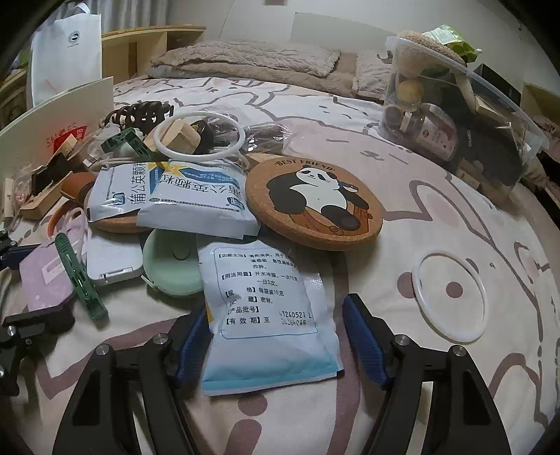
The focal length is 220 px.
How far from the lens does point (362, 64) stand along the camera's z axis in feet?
2.059

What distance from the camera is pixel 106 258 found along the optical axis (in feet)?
0.311

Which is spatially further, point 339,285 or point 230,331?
point 339,285

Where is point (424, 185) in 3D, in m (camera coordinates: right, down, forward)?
(0.186, -0.072, 0.231)

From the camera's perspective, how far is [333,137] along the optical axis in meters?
0.291

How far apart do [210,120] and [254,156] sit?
0.073 m

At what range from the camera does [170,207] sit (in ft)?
0.328

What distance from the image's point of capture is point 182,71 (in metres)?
0.633

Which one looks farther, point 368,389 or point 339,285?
point 339,285

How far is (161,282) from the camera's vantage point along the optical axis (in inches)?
3.67

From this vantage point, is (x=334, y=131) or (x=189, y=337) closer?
(x=189, y=337)

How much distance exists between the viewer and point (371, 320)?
8.4cm

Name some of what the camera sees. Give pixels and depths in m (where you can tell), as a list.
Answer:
- white ring [450, 294]
- panda cork coaster [315, 200]: 0.129 m
- clear plastic container [428, 96]

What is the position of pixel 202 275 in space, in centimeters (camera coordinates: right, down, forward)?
(-3.6, 1.6, 9.3)

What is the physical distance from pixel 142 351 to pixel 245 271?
0.187ft

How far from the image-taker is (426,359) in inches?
2.33

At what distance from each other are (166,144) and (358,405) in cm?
21.1

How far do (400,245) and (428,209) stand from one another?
0.291 ft
